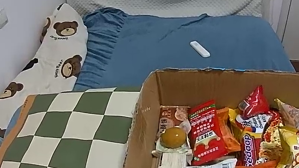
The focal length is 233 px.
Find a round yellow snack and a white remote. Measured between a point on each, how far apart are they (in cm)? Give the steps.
Round yellow snack: pixel (173, 137), depth ≈ 41.0 cm
White remote: pixel (199, 49), depth ≈ 128.3 cm
Difference in the image plane ≈ 42.0 cm
Depth difference = 128.3 − 41.0 = 87.3 cm
Straight-line distance = √(difference in the image plane² + depth difference²) = √(42.0² + 87.3²) = 96.9 cm
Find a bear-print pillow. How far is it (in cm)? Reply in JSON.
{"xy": [49, 67], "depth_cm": 111.0}
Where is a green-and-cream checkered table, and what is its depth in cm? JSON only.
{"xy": [83, 142], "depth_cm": 43.7}
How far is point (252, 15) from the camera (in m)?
1.552
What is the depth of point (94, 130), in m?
0.456
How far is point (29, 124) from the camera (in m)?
0.489
